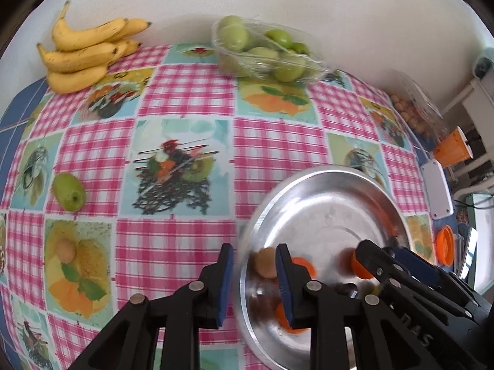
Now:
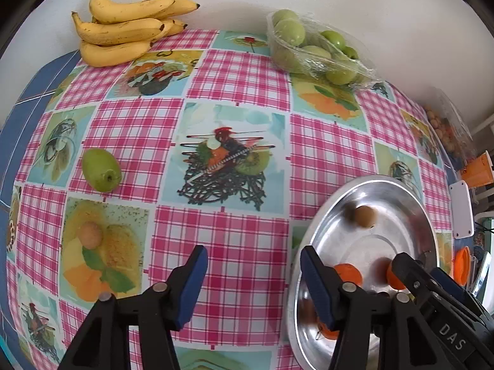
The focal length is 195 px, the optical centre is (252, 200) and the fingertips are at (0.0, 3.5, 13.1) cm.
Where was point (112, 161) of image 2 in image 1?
[77, 182]
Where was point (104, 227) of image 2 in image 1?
[76, 242]
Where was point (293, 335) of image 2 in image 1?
[246, 332]
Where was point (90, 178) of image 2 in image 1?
[60, 200]
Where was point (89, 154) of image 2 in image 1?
[57, 179]
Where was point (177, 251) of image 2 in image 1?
[136, 259]
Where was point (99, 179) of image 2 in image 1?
[67, 200]
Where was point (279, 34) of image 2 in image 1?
[221, 41]
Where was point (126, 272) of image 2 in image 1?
[98, 282]
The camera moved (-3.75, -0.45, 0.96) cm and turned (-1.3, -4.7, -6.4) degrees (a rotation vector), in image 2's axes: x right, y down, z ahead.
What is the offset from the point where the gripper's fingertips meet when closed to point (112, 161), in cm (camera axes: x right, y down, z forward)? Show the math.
In image 1: (77, 182)
Lens distortion: too large to triangulate
Depth ≈ 14.1 cm
Right of the camera ≈ -12.8 cm
Down from the camera ≈ -3.5 cm
From the fingertips = (right, down, depth) − fingertips = (-12.8, -3.5, 14.1) − (0.0, 3.5, 13.1) = (-12.8, -7.0, 1.0) cm
If I closed now, would that point be between the fingertips? no
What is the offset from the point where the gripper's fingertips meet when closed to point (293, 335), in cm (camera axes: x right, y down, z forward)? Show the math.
In image 1: (246, 332)
Lens distortion: too large to triangulate
Depth ≈ 12.2 cm
Right of the camera ≈ 3.1 cm
Down from the camera ≈ 10.5 cm
From the fingertips = (right, down, depth) − fingertips = (3.1, 10.5, 12.2) − (0.0, 3.5, 13.1) = (3.1, 7.0, -0.9) cm
If I closed now, would that point be between the fingertips? no
